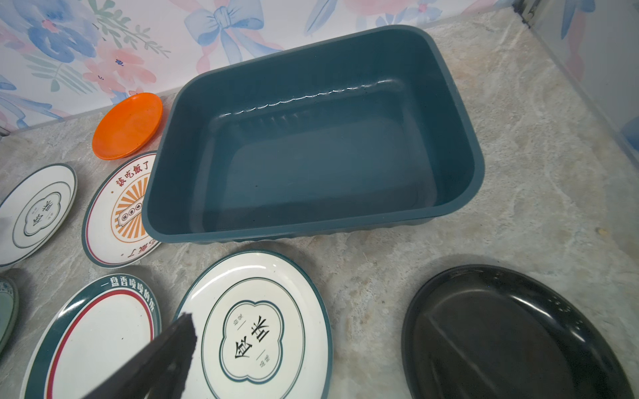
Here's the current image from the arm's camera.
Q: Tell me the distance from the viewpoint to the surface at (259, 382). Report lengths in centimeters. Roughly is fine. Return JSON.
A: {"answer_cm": 22}
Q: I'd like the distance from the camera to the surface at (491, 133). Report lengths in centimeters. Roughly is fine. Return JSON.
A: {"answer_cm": 28}
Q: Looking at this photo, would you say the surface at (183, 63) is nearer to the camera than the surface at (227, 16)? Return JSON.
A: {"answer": false}
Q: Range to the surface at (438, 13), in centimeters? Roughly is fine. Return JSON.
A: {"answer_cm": 39}
